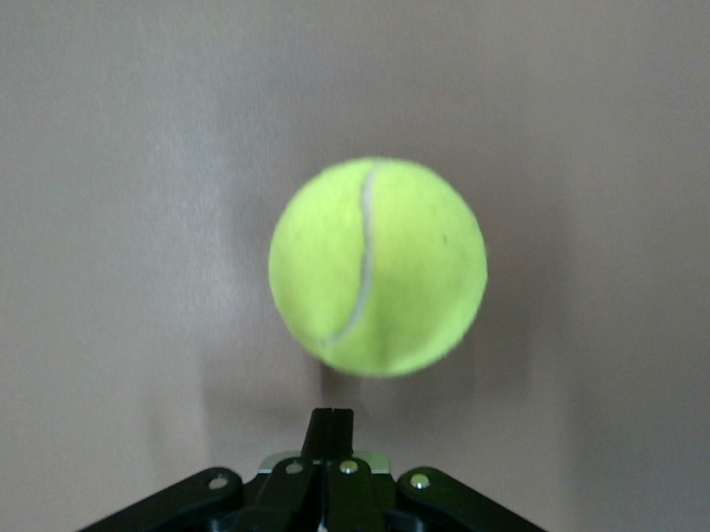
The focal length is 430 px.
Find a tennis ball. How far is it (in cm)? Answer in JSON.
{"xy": [378, 274], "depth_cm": 12.1}
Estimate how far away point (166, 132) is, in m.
0.145
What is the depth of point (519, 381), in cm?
16.5
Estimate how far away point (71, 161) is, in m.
0.143
